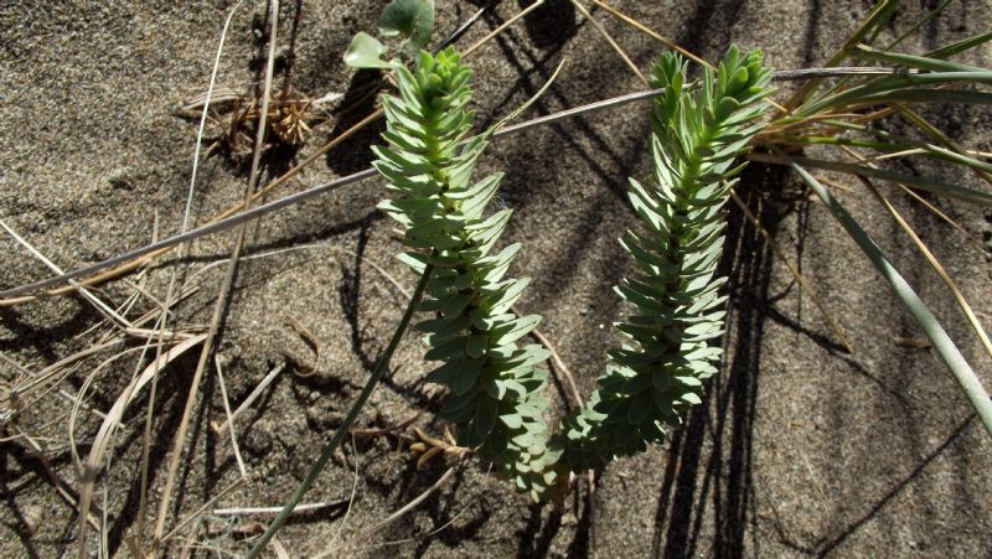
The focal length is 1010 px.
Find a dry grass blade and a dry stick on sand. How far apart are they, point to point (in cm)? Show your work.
Dry grass blade: at (794, 272), depth ≈ 46.3 cm
Dry stick on sand: at (230, 415), depth ≈ 44.5 cm
Gap across the image ≈ 26.2 cm
Depth gap = 46.3 - 44.5 = 1.8 cm
Distance = √(gap across the image² + depth gap²) = √(26.2² + 1.8²) = 26.3 cm
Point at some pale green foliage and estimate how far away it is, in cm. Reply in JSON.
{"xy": [464, 272], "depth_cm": 35.1}
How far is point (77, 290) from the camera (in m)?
0.449
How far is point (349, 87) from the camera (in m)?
0.474
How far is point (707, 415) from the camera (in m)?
0.461
